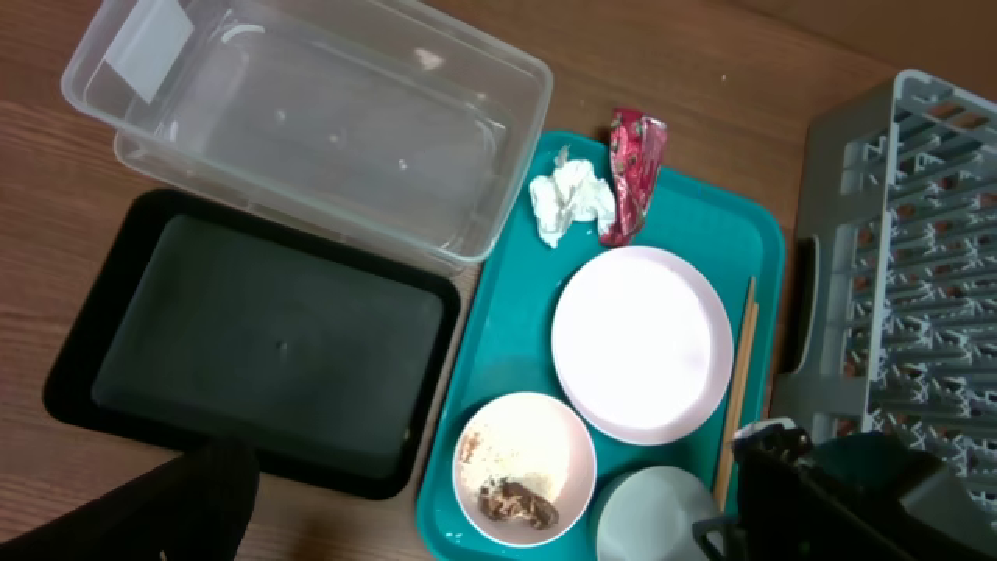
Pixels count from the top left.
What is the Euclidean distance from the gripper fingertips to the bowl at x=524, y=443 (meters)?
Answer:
0.364 m away.
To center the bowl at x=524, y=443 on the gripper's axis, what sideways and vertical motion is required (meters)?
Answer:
It's 0.021 m to the right and 0.249 m down in the gripper's frame.
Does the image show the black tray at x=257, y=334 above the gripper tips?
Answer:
Yes.
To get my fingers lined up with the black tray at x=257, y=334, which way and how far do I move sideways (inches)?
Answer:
Something like 8.1 in to the left.
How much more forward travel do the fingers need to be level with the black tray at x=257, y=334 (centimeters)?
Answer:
Roughly 29.1 cm ahead of the tips.
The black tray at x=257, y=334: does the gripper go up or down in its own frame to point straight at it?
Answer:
You'd move down.
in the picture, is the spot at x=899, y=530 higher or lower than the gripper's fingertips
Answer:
In the picture, the spot at x=899, y=530 appears lower than the gripper's fingertips.
